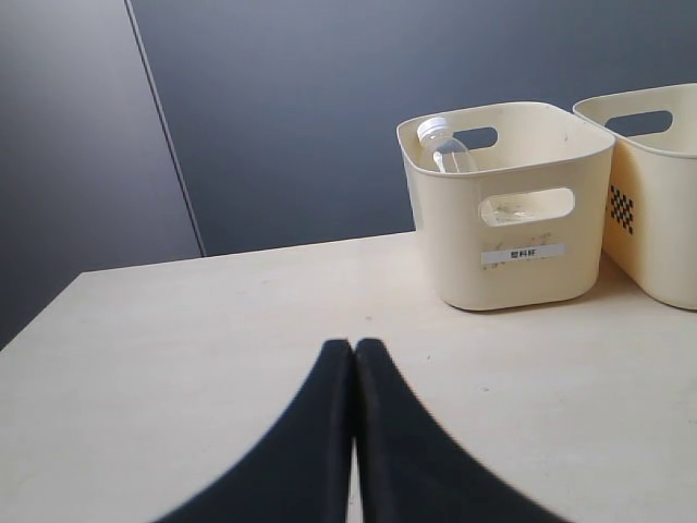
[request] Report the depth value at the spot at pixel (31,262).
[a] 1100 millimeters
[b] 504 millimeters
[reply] a
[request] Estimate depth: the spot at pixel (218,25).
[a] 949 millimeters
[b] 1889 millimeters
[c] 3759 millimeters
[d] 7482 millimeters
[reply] a
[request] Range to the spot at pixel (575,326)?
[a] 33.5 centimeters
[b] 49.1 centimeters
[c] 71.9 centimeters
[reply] b
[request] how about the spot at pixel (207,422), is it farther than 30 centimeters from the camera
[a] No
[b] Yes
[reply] b
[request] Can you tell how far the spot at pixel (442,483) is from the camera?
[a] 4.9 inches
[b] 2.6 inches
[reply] b
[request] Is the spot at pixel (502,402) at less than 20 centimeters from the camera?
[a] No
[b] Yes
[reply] a
